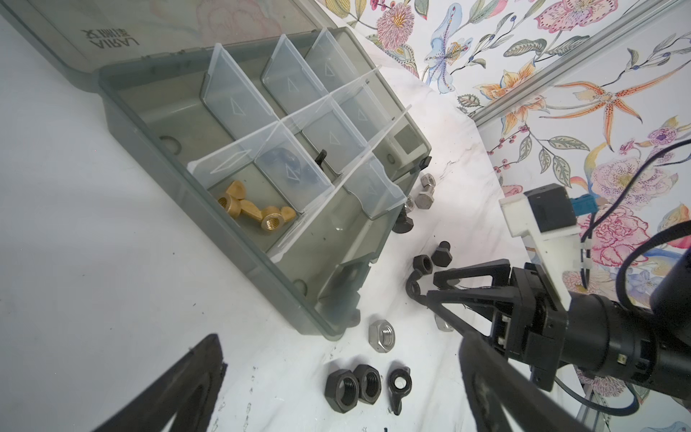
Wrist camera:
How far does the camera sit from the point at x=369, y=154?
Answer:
23.9 centimeters.
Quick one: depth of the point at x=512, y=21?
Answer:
56.2 centimeters.
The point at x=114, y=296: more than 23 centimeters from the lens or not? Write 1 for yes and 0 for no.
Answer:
0
